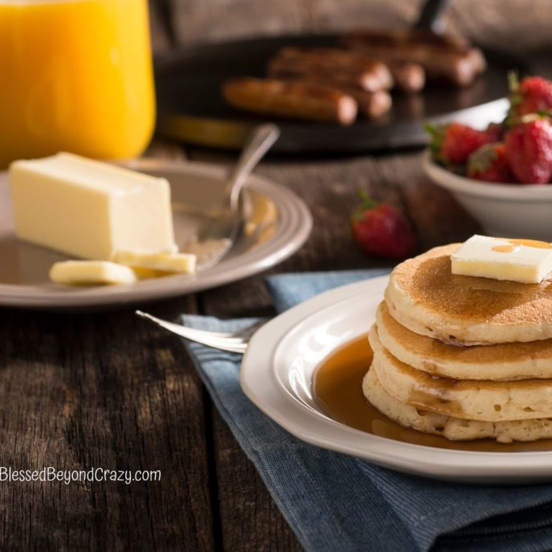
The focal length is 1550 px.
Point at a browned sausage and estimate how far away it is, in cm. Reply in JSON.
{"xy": [421, 52], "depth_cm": 107.2}
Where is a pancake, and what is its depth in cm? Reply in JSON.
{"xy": [511, 392], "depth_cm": 58.9}
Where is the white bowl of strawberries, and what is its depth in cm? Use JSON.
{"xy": [548, 166], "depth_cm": 79.9}
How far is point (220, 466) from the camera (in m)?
0.63
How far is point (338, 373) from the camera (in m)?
0.65
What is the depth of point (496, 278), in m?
0.61
